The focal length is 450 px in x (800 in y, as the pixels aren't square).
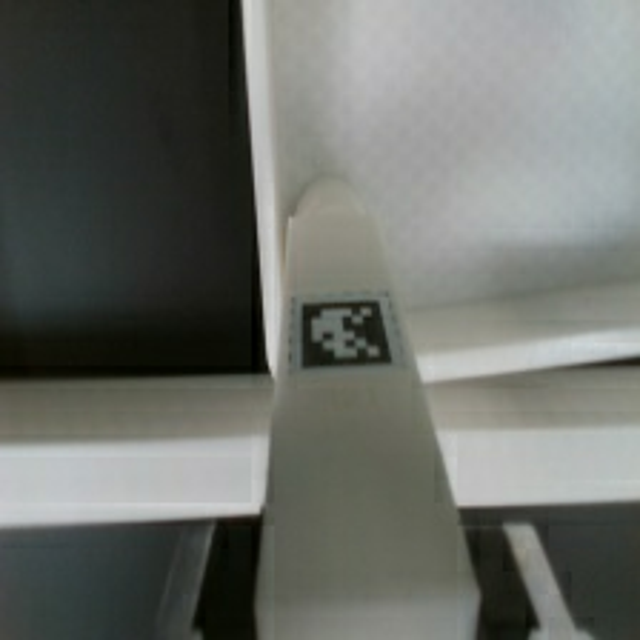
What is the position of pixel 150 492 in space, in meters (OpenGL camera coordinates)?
(-0.069, -0.039, -0.178)

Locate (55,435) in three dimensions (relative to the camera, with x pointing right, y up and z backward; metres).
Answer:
(-0.103, -0.026, -0.174)

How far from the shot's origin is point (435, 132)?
0.595 feet

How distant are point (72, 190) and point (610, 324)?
22.1 cm

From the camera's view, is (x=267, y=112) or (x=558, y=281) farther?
(x=558, y=281)

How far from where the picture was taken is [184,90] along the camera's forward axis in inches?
6.92

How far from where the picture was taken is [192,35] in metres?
0.17

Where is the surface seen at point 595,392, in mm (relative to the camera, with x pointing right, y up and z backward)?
(115, -19, -192)

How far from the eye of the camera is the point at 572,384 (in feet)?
0.64

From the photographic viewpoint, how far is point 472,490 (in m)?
0.18

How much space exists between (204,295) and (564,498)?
0.519ft

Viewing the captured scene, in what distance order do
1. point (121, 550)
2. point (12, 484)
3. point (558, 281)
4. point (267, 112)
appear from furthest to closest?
1. point (121, 550)
2. point (558, 281)
3. point (12, 484)
4. point (267, 112)

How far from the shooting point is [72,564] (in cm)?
22.1

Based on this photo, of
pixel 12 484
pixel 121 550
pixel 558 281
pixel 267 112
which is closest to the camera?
pixel 267 112

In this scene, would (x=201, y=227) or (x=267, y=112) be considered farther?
(x=201, y=227)

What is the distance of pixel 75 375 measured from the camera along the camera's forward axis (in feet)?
0.65

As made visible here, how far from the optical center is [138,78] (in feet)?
0.57

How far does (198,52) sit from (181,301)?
5.9cm

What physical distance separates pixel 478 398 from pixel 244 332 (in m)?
0.10

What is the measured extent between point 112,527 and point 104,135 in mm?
105

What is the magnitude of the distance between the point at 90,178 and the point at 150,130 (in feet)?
0.09

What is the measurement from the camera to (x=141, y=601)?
0.23 m

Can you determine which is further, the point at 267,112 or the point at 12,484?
the point at 12,484
